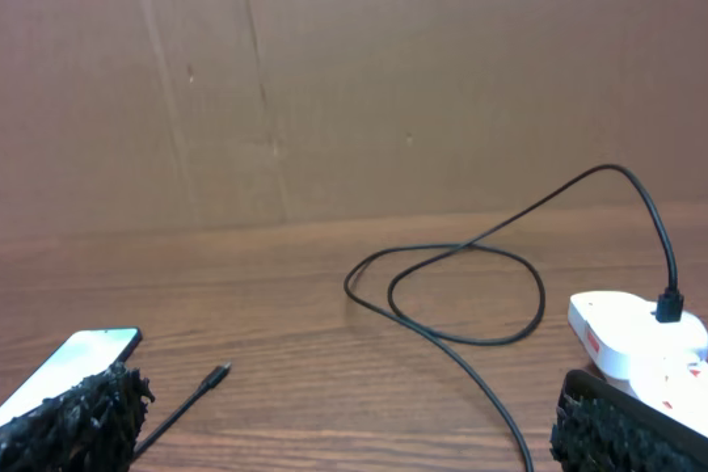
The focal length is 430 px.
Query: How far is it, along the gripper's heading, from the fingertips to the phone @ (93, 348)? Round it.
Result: The along-axis distance from the fingertips to the phone @ (93, 348) works out to 10 in.
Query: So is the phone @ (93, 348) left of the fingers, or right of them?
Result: The phone @ (93, 348) lies to the gripper's left.
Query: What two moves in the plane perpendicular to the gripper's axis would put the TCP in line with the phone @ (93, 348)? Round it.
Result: The alignment correction needed for the phone @ (93, 348) in the gripper's frame is 10 in to the left and 8 in down.
